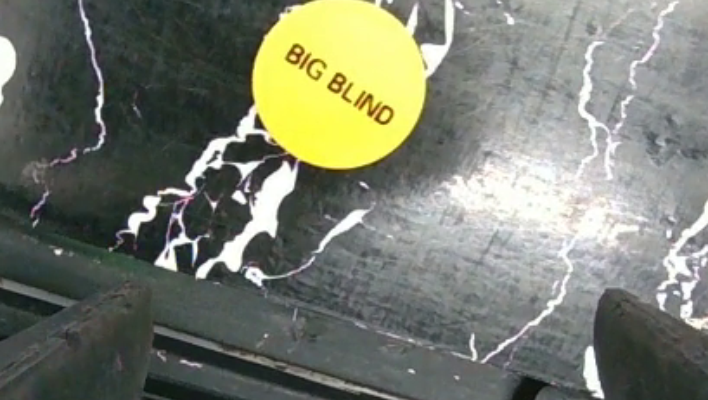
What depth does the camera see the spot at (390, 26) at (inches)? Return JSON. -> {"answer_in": 8.1}
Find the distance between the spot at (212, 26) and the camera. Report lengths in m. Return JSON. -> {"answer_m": 0.207}
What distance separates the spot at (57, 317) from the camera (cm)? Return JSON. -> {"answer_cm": 12.3}
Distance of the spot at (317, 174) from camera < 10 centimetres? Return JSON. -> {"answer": false}
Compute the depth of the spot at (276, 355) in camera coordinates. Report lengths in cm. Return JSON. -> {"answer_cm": 26.0}
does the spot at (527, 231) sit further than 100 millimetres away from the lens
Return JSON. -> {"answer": true}
